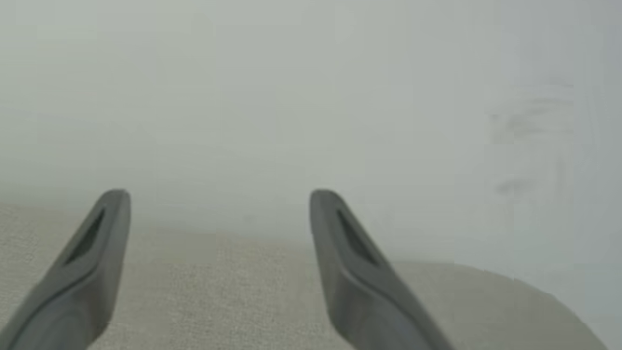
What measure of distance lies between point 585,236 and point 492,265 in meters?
0.127

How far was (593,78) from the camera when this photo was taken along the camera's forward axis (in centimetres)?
62.3

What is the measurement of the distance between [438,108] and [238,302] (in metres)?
0.378

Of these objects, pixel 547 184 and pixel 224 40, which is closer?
pixel 224 40

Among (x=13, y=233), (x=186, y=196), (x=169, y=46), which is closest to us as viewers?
(x=13, y=233)

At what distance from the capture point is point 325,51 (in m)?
0.586

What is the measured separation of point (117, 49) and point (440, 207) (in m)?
0.491

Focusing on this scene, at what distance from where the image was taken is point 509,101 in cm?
62.9

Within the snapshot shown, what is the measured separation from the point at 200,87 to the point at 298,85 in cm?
12.8

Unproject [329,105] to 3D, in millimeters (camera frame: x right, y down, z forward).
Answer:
(21, -90, 615)

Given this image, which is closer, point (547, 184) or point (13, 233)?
point (13, 233)

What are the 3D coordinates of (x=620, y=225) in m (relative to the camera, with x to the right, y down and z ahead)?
(0.419, 0.070, 0.716)

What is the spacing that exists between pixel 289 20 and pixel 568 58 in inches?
13.18

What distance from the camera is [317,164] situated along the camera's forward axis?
2.130 feet

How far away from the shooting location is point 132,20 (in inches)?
21.65

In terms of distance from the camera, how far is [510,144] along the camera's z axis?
0.654 meters

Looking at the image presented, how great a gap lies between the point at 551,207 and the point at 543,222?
0.024 metres

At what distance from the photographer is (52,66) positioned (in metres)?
0.565

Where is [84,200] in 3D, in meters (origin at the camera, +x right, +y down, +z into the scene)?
(-0.346, 0.039, 0.651)

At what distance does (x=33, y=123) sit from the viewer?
23.44 inches

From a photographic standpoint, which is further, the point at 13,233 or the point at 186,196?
the point at 186,196

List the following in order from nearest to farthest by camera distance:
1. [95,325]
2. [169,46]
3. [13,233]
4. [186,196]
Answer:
1. [95,325]
2. [13,233]
3. [169,46]
4. [186,196]

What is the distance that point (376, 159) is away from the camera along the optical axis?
0.652m
